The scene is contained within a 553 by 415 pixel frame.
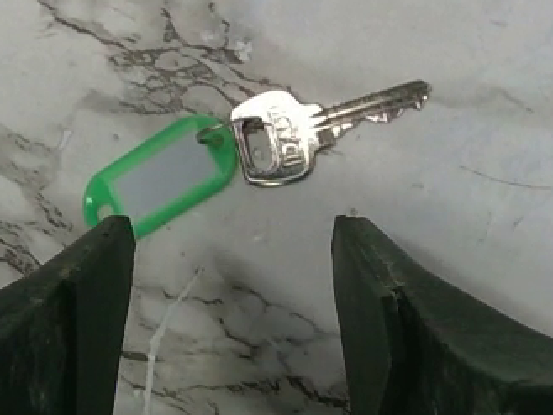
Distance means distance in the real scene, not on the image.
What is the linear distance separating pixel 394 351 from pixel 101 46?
137mm

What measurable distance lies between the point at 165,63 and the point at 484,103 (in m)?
0.09

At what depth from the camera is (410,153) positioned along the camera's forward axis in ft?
0.56

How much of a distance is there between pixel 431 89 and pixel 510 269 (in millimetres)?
48

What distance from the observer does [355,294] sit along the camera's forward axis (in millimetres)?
123

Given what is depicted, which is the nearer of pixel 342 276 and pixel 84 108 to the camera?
pixel 342 276

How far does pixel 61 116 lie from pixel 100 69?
0.02 metres

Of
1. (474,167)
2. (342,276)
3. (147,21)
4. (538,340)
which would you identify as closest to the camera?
(538,340)

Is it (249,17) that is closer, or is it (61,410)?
(61,410)

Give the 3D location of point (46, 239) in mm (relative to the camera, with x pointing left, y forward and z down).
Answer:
(67, 193, 9)

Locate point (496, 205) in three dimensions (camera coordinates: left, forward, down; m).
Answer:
(-0.054, 0.164, -0.001)

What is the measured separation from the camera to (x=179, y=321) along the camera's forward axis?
0.600ft

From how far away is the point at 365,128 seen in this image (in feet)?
0.56

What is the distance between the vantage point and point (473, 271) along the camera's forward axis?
0.17 m

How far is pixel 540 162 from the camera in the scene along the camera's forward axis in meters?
0.16

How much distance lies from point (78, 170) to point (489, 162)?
4.47 inches

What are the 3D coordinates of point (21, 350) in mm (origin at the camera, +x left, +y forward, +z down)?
(30, 80, 17)

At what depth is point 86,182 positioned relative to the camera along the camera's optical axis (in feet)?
0.62

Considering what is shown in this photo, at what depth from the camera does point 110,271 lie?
0.407ft

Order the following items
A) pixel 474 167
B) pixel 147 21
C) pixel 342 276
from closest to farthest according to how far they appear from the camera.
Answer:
pixel 342 276 → pixel 474 167 → pixel 147 21

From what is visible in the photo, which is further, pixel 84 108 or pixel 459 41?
pixel 84 108

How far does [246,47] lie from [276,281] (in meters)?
0.06

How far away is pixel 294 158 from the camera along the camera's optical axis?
176 mm
